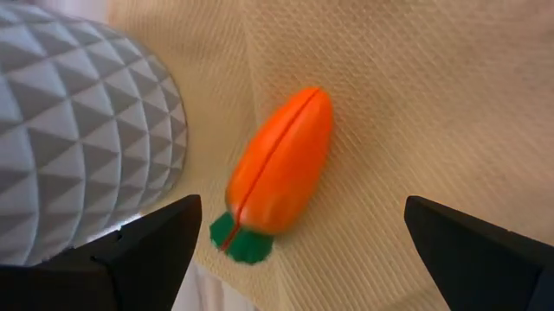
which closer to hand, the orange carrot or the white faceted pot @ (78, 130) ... the orange carrot
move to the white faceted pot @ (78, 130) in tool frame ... left 0.091 m, up 0.028 m and forward 0.012 m
